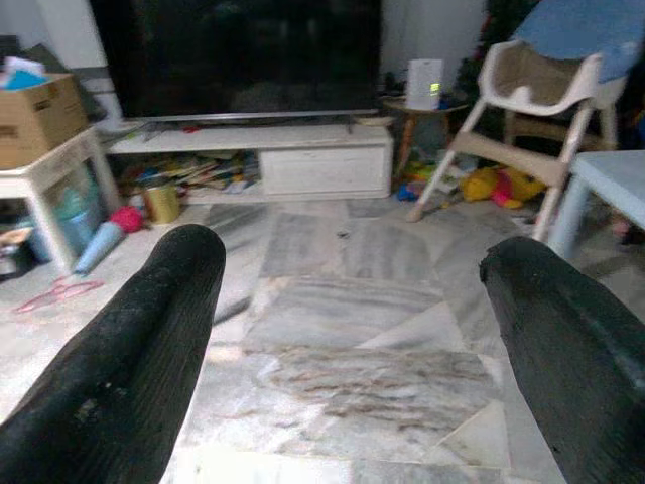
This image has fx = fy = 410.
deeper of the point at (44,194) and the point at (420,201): the point at (420,201)
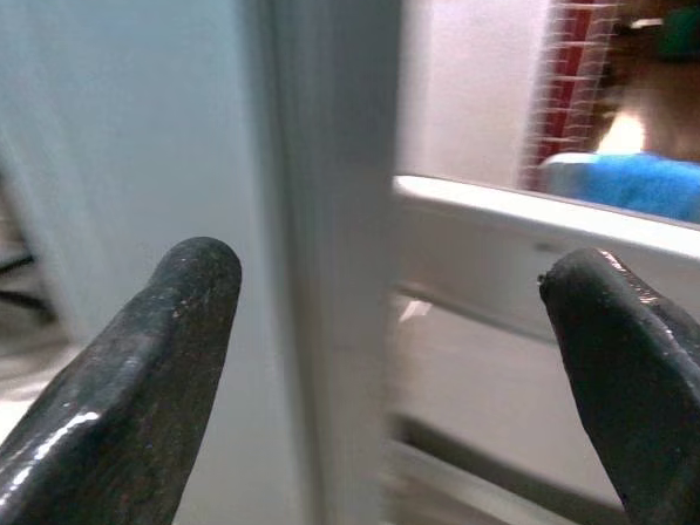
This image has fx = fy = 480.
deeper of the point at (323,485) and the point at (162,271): the point at (323,485)
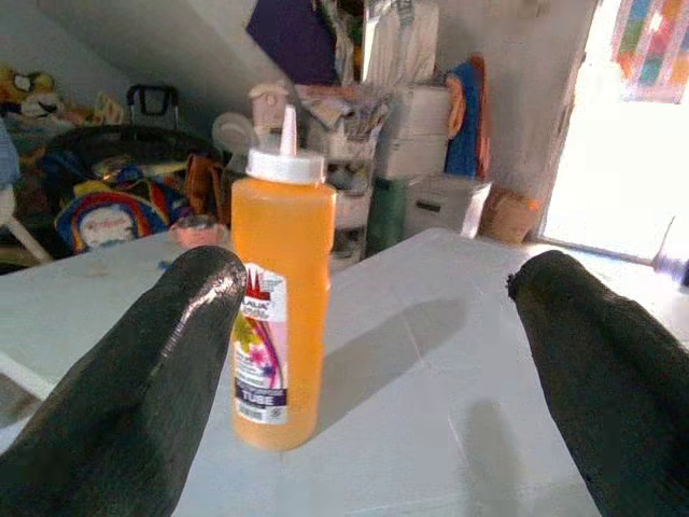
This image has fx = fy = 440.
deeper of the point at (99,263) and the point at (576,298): the point at (99,263)
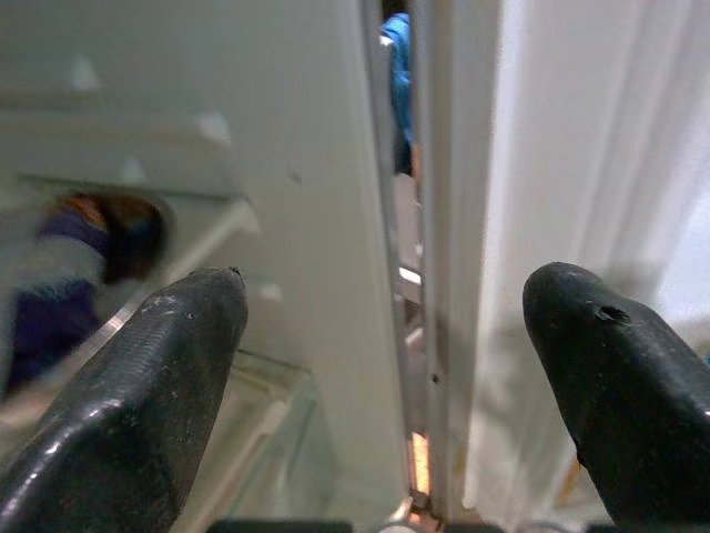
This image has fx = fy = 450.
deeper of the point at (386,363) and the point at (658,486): the point at (386,363)
